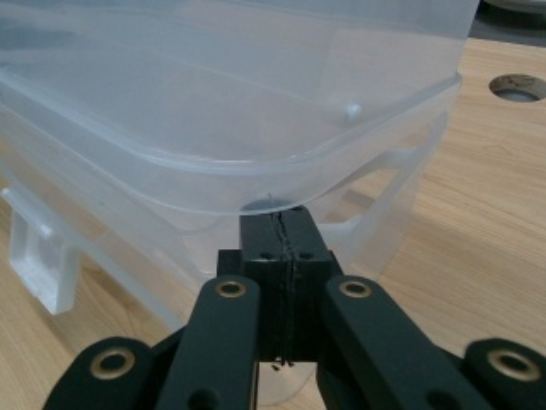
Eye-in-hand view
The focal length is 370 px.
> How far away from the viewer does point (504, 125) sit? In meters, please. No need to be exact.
Somewhere near 0.35 m.
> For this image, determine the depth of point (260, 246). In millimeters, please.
Estimated at 91 mm.
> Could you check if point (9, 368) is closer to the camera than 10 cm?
no
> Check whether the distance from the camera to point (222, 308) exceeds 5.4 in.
no
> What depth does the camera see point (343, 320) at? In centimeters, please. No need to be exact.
7 cm or so.
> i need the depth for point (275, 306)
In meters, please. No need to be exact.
Close to 0.09 m.
